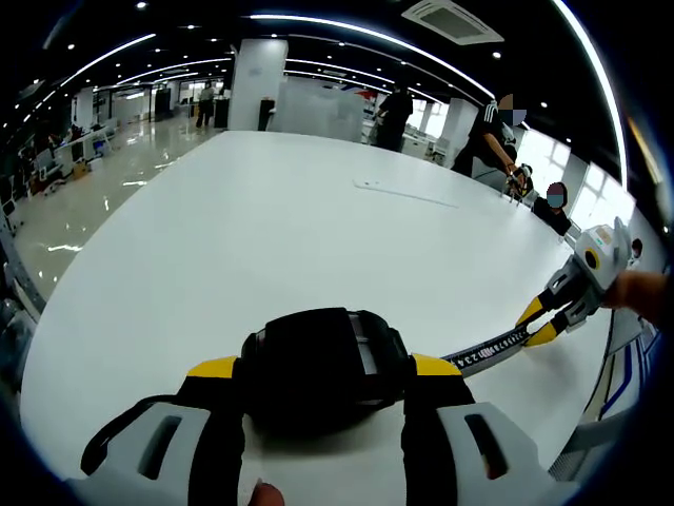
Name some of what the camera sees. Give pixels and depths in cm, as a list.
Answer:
- tape case (322, 365): 7.3 cm

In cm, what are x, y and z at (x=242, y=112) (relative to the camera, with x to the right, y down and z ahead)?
(-176.8, -284.4, 345.1)

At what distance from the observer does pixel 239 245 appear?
9.61 inches

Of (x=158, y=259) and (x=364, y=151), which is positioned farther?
(x=364, y=151)

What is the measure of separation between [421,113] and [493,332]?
271.48 inches

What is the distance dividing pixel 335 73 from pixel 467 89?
3483 millimetres

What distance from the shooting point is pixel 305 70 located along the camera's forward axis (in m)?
4.47

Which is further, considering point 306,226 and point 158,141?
point 158,141

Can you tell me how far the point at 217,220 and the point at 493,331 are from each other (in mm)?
388

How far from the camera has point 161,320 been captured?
0.475 feet

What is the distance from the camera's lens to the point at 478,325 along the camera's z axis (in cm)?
21.6

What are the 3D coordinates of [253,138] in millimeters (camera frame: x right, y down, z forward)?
(-298, -444, 716)

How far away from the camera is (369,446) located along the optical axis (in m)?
0.11

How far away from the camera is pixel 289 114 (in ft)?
2.94

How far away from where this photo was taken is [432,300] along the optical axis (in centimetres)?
23.6

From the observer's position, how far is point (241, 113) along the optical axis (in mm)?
3454

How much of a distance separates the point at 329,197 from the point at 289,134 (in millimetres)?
683

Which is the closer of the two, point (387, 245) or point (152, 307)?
point (152, 307)
